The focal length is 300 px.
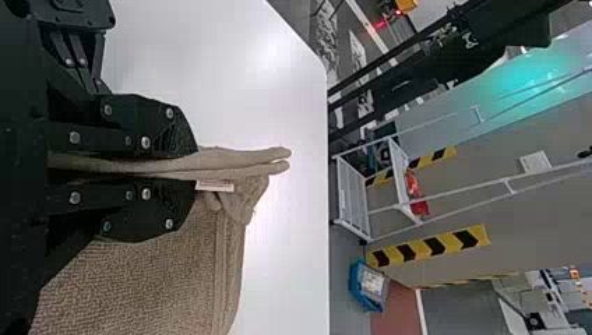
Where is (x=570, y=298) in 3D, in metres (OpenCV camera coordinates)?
(8.704, 4.256, 9.726)

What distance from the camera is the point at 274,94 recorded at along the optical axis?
19.86 inches

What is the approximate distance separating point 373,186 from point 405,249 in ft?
1.95

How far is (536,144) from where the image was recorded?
1.78 metres

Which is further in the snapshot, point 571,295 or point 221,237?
point 571,295

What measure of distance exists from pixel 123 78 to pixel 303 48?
1.450 feet

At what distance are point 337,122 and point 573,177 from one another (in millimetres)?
1630

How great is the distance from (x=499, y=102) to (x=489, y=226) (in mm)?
887

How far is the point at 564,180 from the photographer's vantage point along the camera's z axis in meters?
1.60

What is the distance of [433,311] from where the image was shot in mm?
2818

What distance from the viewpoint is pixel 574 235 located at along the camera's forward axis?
5.459ft

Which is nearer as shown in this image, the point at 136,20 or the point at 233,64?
the point at 136,20

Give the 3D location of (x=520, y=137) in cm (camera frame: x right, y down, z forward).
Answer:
(136.4, -17.9, 186.7)

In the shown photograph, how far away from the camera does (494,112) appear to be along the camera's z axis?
2.04m

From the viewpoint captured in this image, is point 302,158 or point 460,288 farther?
point 460,288

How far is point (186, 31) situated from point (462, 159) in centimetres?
208.2

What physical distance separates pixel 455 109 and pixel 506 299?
206.35 inches

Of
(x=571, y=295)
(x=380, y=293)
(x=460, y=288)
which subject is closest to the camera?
(x=380, y=293)

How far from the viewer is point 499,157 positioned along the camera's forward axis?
1.90 m

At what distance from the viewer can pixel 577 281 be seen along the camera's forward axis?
9764 millimetres

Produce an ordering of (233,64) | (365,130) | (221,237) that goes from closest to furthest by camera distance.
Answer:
1. (221,237)
2. (233,64)
3. (365,130)

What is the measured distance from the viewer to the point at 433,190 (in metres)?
2.10

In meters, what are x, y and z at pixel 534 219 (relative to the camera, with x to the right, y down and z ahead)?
(1.261, 0.290, 1.622)
